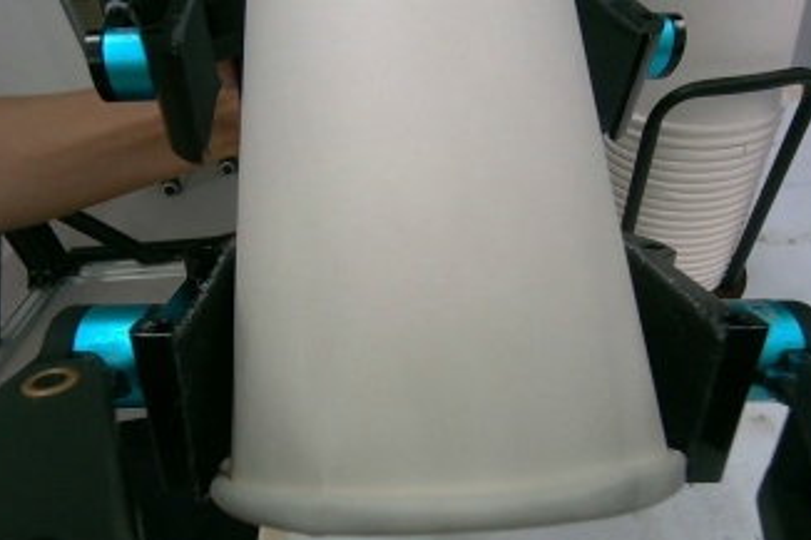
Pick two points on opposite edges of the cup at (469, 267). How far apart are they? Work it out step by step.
Actual span ≈ 6.0 cm
Edges: (240, 267), (628, 267)
Span in the image = 628 - 240 = 388 px
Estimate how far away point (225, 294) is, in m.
0.092
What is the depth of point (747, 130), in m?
0.225
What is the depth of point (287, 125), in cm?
8.0
